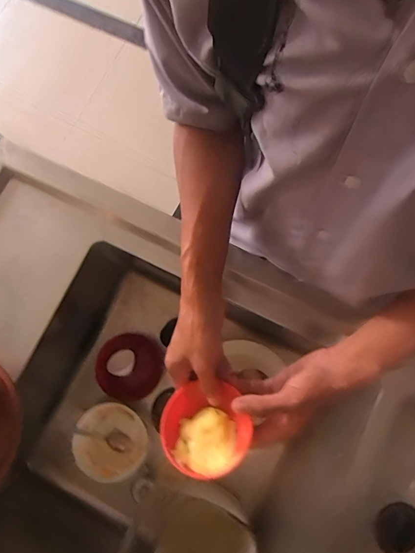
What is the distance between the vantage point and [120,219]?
69.6 cm

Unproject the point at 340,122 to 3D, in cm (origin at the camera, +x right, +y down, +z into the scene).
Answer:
(8.1, -9.4, 22.5)

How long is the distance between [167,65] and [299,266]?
0.926ft

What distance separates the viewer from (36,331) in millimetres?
585

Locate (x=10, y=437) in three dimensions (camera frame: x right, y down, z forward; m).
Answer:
(-0.292, 0.238, 0.550)

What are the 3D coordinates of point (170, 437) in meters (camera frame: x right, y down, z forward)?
(-0.045, 0.194, 0.457)

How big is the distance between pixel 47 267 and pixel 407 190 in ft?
1.855

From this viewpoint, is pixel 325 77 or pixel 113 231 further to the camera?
pixel 113 231

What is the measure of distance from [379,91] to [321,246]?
20.0 centimetres

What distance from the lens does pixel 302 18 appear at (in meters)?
0.189

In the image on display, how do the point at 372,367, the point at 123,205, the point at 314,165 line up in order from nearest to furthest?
the point at 314,165
the point at 372,367
the point at 123,205

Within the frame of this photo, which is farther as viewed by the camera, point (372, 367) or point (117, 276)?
point (117, 276)

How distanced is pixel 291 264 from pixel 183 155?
20.1 centimetres

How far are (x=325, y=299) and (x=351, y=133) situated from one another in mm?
518

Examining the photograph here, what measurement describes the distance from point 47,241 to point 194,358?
0.365 meters

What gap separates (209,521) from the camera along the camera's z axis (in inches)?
27.27

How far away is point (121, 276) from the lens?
911 millimetres

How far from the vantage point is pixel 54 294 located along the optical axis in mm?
617

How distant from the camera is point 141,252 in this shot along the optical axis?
27.85 inches

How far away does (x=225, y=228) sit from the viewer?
461 mm

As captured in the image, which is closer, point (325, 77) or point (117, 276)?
point (325, 77)

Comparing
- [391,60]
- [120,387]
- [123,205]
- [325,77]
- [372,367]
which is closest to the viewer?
[391,60]

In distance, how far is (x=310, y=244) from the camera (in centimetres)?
39.8
